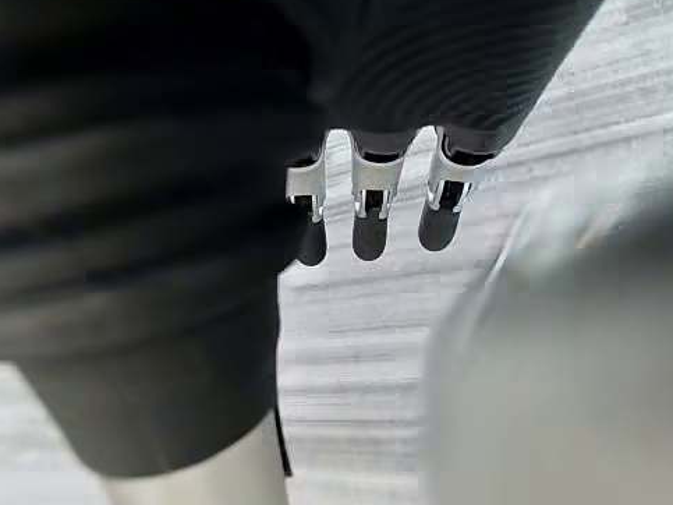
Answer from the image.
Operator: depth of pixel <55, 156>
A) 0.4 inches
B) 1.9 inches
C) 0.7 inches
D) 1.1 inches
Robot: B
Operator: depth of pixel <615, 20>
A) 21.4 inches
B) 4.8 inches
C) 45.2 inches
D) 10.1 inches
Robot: A
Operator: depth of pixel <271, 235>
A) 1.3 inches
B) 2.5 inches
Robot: B
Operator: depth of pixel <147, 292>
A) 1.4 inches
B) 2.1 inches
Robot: B
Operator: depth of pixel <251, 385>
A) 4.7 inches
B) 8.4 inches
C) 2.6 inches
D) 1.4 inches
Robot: C
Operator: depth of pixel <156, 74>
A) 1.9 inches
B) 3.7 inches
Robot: A
